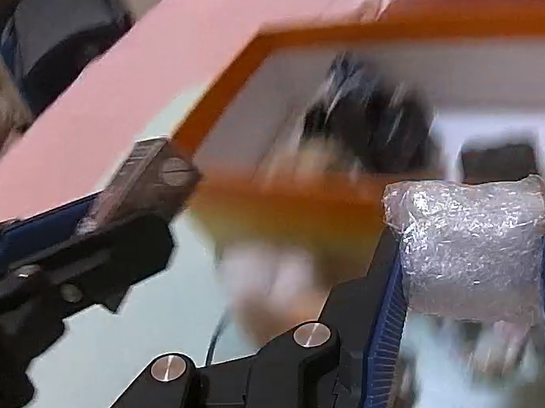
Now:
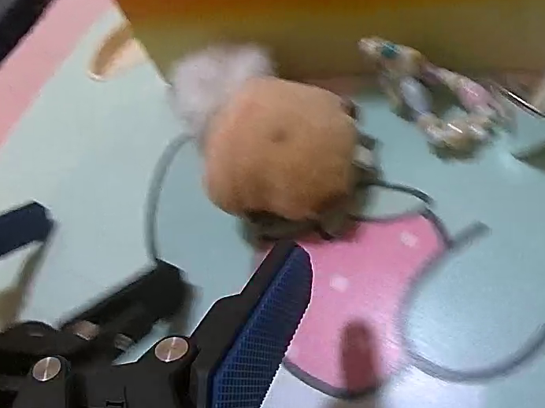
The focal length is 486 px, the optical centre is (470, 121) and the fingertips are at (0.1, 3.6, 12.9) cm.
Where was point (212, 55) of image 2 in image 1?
[261, 251]
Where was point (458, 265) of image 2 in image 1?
out of view
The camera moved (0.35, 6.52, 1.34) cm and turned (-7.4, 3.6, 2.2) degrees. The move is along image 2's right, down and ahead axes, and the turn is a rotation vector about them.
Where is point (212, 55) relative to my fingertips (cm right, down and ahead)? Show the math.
Same point in image 1: (261, 251)
Lens distortion: too large to triangulate
Depth ≈ 18.2 cm
Right of the camera ≈ -10.9 cm
Down from the camera ≈ -2.8 cm
From the fingertips = (right, down, depth) − fingertips = (-10.9, -2.8, 18.2) − (0.1, 3.6, 12.9) = (-11.0, -6.4, 5.3) cm
Between the fingers? no
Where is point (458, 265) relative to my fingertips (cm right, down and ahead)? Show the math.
Same point in image 1: out of view, so can't triangulate
Depth ≈ 13.9 cm
Right of the camera ≈ -0.4 cm
Down from the camera ≈ 4.3 cm
From the fingertips = (right, down, depth) − fingertips = (-0.4, 4.3, 13.9) − (0.1, 3.6, 12.9) = (-0.5, 0.7, 1.0) cm
Between the fingers? maybe
